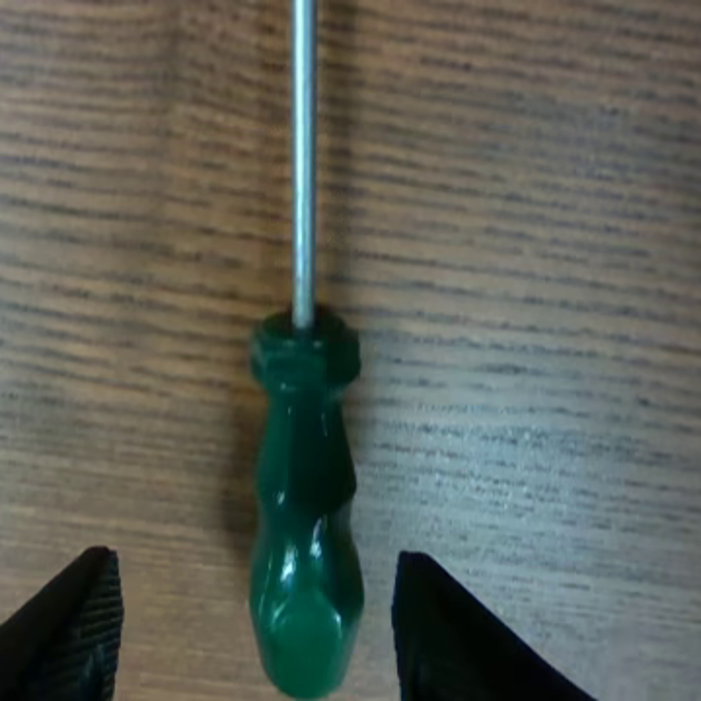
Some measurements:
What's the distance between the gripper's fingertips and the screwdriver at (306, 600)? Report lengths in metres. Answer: 0.011 metres.
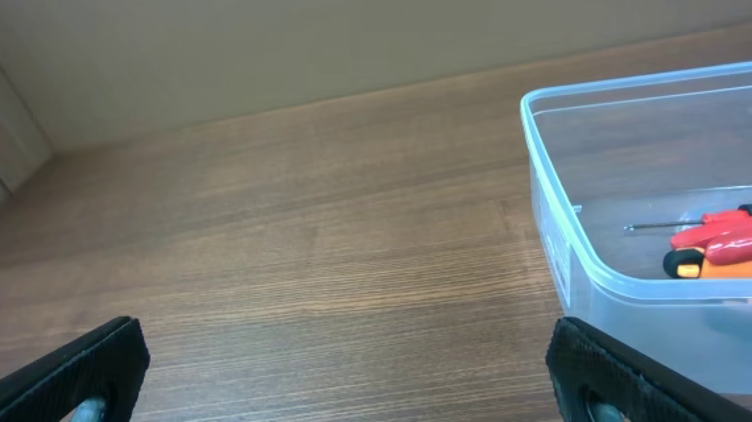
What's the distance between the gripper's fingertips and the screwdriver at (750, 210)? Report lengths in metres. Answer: 0.331 metres.
